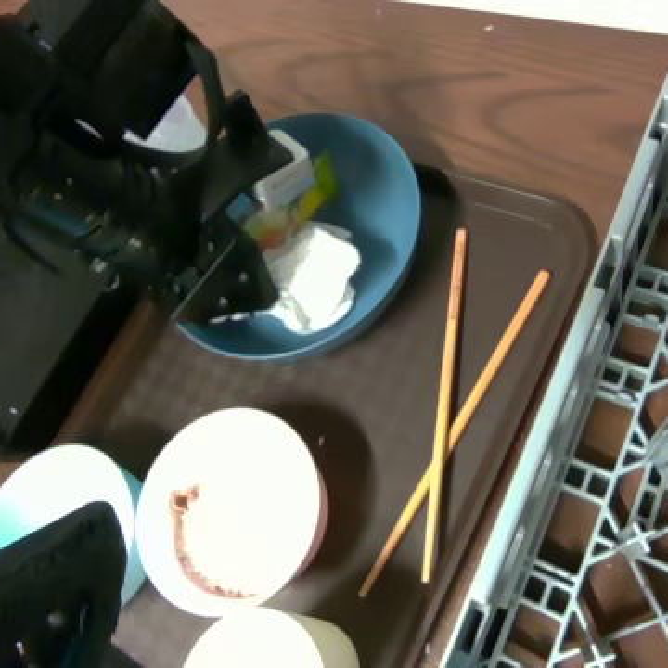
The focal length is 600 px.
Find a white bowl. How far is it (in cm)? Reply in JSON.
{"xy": [240, 453], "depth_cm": 40.2}
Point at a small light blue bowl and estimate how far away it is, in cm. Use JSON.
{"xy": [372, 206], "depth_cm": 46.6}
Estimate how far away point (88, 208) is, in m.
0.307
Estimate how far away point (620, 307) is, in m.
0.372
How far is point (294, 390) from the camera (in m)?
0.429
